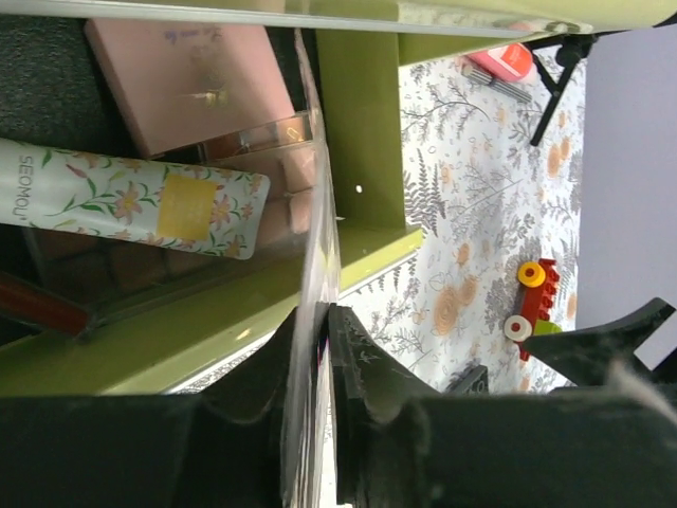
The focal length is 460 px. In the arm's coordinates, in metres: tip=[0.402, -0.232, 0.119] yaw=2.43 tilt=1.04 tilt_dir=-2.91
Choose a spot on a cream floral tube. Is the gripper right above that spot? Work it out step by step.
Cream floral tube: at (167, 205)
Going straight down, the gripper lands at: (233, 295)
Error right in the picture ≈ -0.028 m
Error up in the picture ≈ 0.037 m
Picture right, in the arm's axes = (cos(yaw), sin(yaw)) = (cos(2.43), sin(2.43)) = (-0.757, 0.653)
Picture up, in the arm's axes = (-sin(yaw), cos(yaw)) = (-0.653, -0.757)
Move = error right × picture right + error up × picture up = -0.028 × (-0.757, 0.653) + 0.037 × (-0.653, -0.757) = (-0.003, -0.046) m
Goal = tip + move = (0.402, -0.232) + (-0.003, -0.046) = (0.399, -0.278) m
Distance to move = √((-0.003)² + (-0.046)²) = 0.046 m
Lined up (within 0.02 m)? 0.046 ≥ 0.02, so no
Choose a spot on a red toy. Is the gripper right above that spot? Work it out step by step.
Red toy: at (528, 323)
Going straight down, the gripper lands at: (233, 295)
Error right in the picture ≈ 0.400 m
Error up in the picture ≈ -0.087 m
Picture right, in the arm's axes = (cos(yaw), sin(yaw)) = (cos(2.43), sin(2.43)) = (-0.757, 0.653)
Picture up, in the arm's axes = (-sin(yaw), cos(yaw)) = (-0.653, -0.757)
Move = error right × picture right + error up × picture up = 0.400 × (-0.757, 0.653) + (-0.087) × (-0.653, -0.757) = (-0.246, 0.327) m
Goal = tip + move = (0.402, -0.232) + (-0.246, 0.327) = (0.156, 0.095) m
Distance to move = √((-0.246)² + 0.327²) = 0.409 m
Lined up (within 0.02 m)? 0.409 ≥ 0.02, so no
